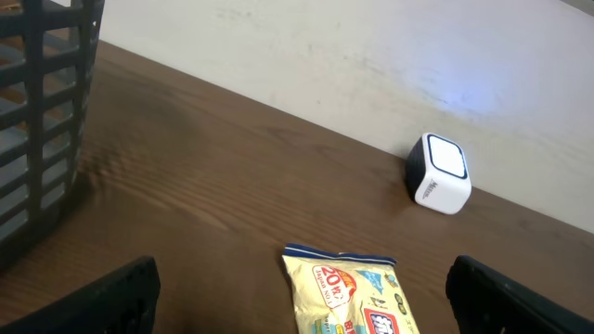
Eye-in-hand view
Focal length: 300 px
Operator: In this picture, how far from the camera is point (471,88) in mm?
Robot: 557 mm.
Operator: What is the depth value of point (374,64) in mm?
Robot: 550 mm.
Operator: Could you tell me how far apart point (565,113) and point (396,128) really are in mm?
Robot: 313 mm.
Operator: Camera-wise, point (380,43) or point (260,267), which is closer?
Robot: Point (260,267).
